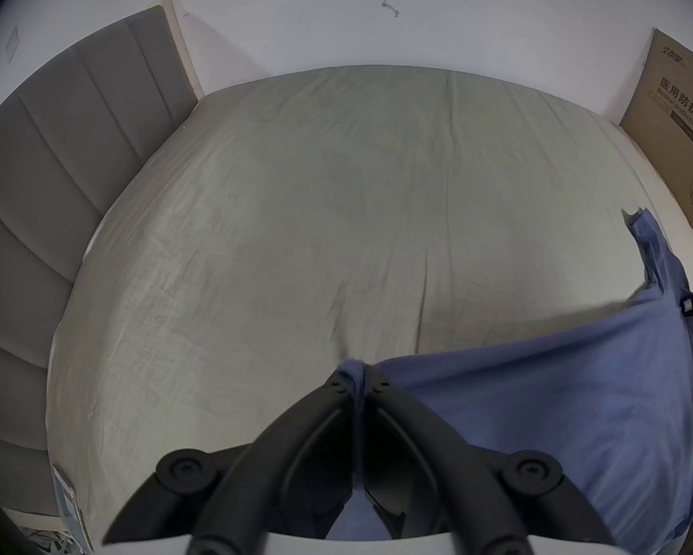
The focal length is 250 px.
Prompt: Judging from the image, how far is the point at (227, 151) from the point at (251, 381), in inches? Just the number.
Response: 13.3

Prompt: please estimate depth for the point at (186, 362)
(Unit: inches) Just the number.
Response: 7.3

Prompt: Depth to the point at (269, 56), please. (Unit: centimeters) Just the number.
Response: 47.5

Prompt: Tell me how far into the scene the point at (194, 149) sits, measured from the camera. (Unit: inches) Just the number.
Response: 14.0

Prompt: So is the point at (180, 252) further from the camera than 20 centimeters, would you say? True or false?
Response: true

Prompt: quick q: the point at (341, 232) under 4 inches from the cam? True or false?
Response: false

